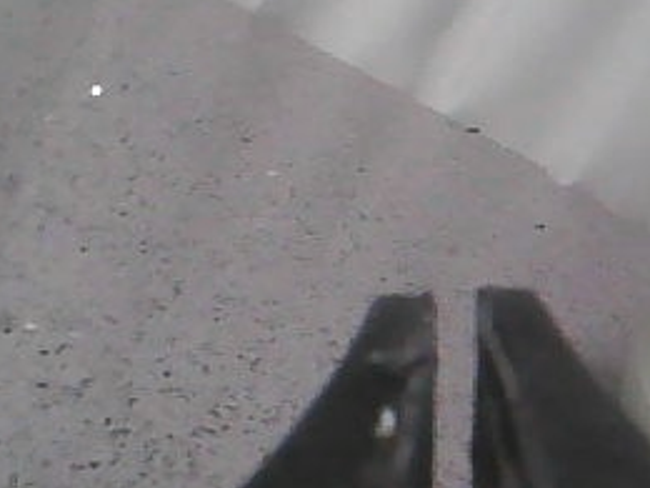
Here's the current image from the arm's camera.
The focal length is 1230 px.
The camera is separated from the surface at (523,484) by 0.08m.
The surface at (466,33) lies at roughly 0.68m from the camera.
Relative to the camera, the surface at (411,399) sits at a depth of 0.09m.
